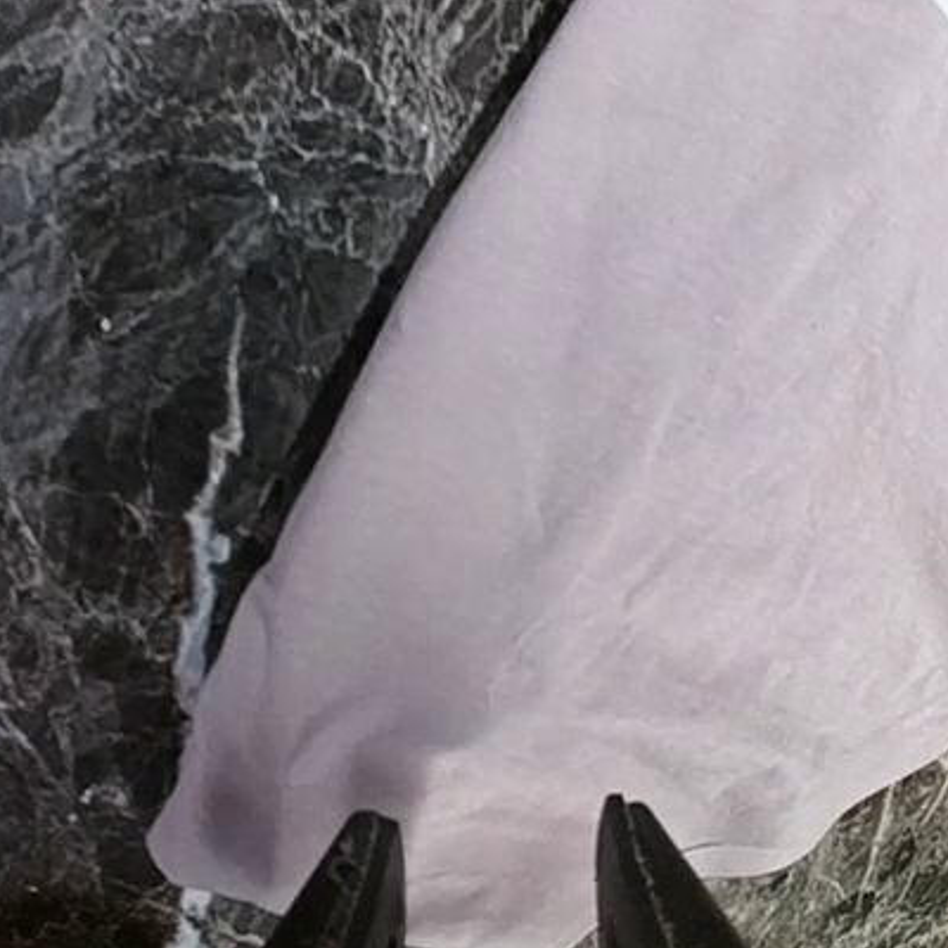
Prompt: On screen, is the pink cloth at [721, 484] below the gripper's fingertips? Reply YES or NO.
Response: NO

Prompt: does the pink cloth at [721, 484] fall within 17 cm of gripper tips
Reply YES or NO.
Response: YES

